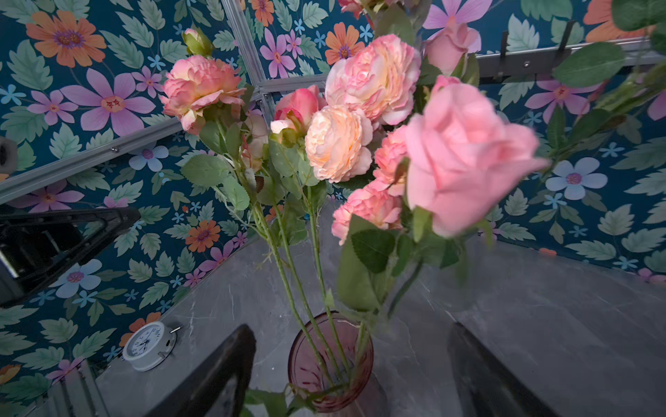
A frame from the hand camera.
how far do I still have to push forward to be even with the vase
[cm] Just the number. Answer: 9.6
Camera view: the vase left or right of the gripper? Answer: left
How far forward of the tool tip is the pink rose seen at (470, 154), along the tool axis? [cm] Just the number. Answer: 2.5
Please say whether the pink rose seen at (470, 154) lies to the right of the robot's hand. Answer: yes
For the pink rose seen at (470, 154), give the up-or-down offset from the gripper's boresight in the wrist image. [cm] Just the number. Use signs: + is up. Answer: +6.4
